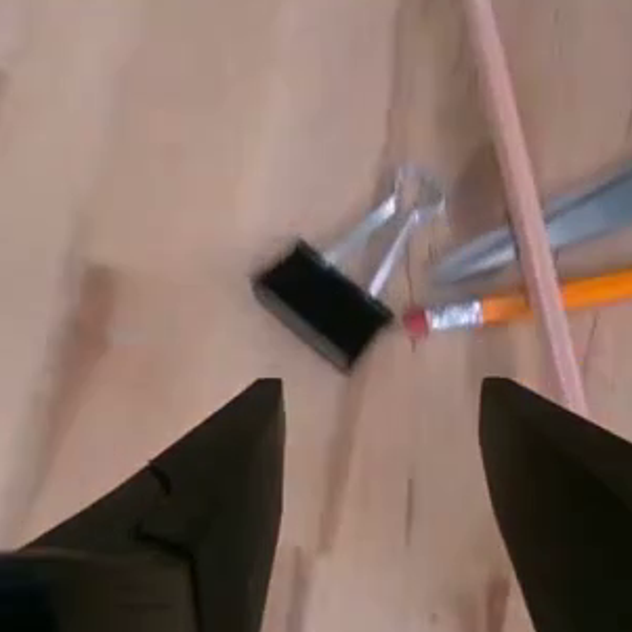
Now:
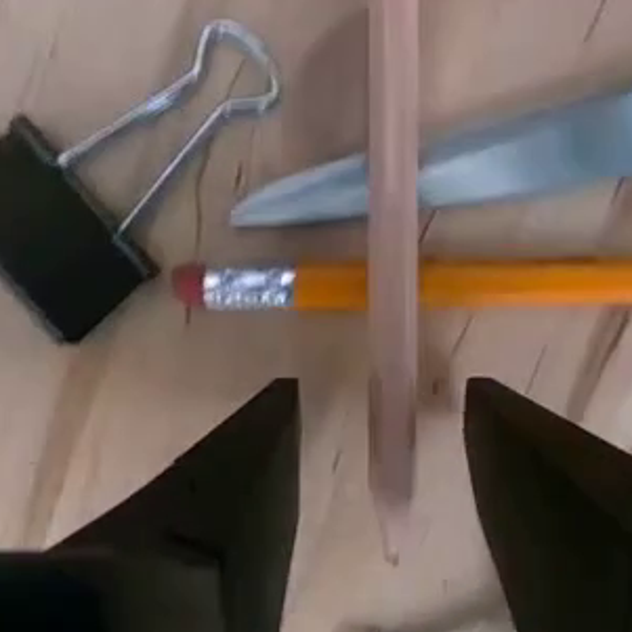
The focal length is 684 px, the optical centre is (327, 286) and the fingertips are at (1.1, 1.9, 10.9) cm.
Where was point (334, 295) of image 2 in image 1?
[506, 312]
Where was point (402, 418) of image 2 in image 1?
[573, 383]
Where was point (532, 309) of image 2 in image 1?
out of view
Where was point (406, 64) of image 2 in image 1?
[521, 168]
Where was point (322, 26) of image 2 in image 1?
[463, 159]
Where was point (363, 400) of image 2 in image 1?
[539, 378]
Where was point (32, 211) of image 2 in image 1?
[317, 288]
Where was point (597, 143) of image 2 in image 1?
out of view
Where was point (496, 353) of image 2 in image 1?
[620, 332]
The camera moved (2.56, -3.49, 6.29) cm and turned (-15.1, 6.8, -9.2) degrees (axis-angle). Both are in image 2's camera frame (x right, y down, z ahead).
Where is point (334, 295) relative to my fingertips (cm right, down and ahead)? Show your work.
Same point in image 1: (506, 312)
Lens distortion: small
With the camera's turn undone = (506, 312) rotated by (15.1, -6.8, 9.2) degrees = (432, 153)
Disparity in y = 153 - 295 = -142 px
Pixels from centre = 153 - 286 = -133 px
Depth = (focal length × move down - pixels from centre × move ahead) / disparity = (684 × (-3.49) - (-133) × 6.29) / (-142) = (-2387.16 - (-836.57)) / (-142) = -1550.59 / (-142) = 10.9 cm
Right of the camera = (x - centre x) × depth / focal length = (334 - 327) × 10.9 / 684 = 0.1 cm
Down from the camera = (y - centre y) × depth / focal length = (295 - 286) × 10.9 / 684 = 0.1 cm
From the fingertips = (right, down, depth) - fingertips = (0.1, 0.1, 10.9) - (1.1, 1.9, 10.9) = (-1.0, -1.8, 0.0) cm
Between the fingers? maybe
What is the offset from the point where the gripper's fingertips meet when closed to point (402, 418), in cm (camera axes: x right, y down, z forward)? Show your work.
Same point in image 1: (573, 383)
Lens distortion: small
With the camera's turn undone = (573, 383) rotated by (15.1, -6.8, 9.2) degrees = (479, 232)
Disparity in y = 232 - 418 = -186 px
Pixels from centre = 232 - 286 = -54 px
Depth = (focal length × move down - pixels from centre × move ahead) / disparity = (684 × (-3.49) - (-54) × 6.29) / (-186) = (-2387.16 - (-339.66)) / (-186) = -2047.5 / (-186) = 11.0 cm
Right of the camera = (x - centre x) × depth / focal length = (402 - 327) × 11.0 / 684 = 1.2 cm
Down from the camera = (y - centre y) × depth / focal length = (418 - 286) × 11.0 / 684 = 2.1 cm
From the fingertips = (right, down, depth) - fingertips = (1.2, 2.1, 11.0) - (1.1, 1.9, 10.9) = (0.1, 0.2, 0.1) cm
Between the fingers? yes
